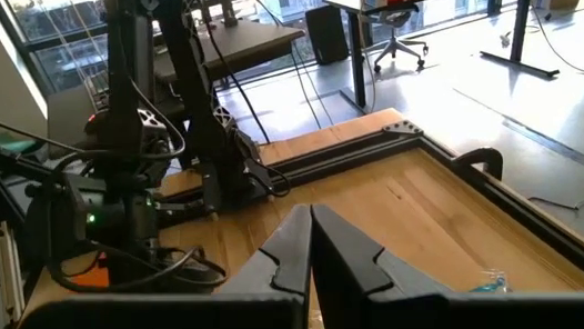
Which would the camera see as farther away: the surface at [510, 133] or the surface at [480, 258]?
Answer: the surface at [510, 133]
From the camera's viewpoint, is the surface at [179, 37] closer in than the surface at [341, 182]? Reply YES or NO.
Answer: YES
Along the viewing direction, how far away is the surface at [349, 72], in centimetres?
Answer: 345.6 cm
